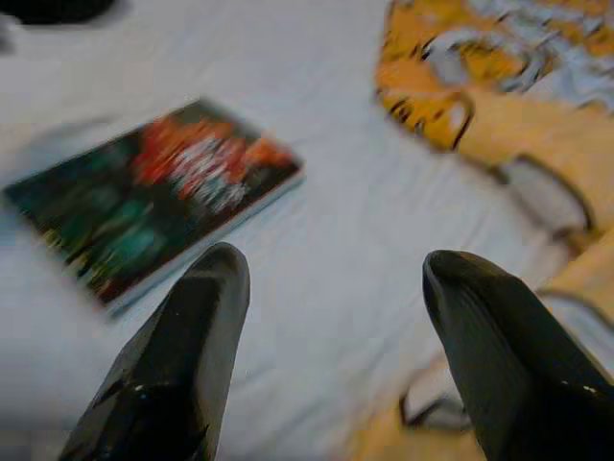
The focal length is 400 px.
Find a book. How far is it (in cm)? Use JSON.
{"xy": [137, 206], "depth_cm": 31.8}
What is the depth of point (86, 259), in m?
0.282
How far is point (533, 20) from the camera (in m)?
0.700
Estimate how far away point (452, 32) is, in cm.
61.9
